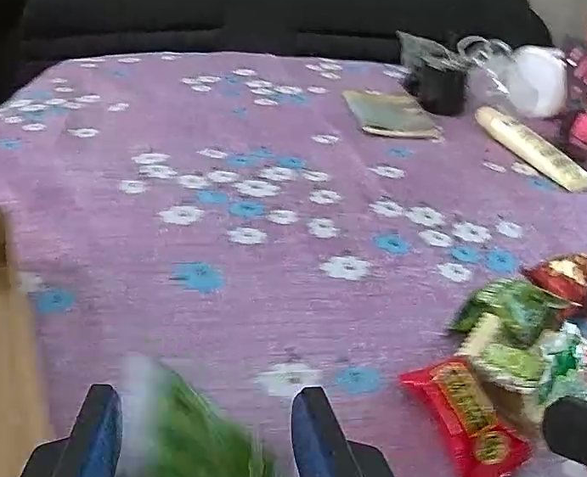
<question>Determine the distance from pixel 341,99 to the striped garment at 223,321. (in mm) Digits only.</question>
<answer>can't see any striped garment</answer>
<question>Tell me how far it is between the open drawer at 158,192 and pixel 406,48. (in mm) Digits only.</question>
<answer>open drawer not visible</answer>
<question>Farther one, pixel 164,323 or pixel 275,10?</question>
<answer>pixel 275,10</answer>
<question>From this vantage point, how far off is the purple flower-printed bedspread at 214,205? (in mm) Digits only.</question>
<answer>355</answer>
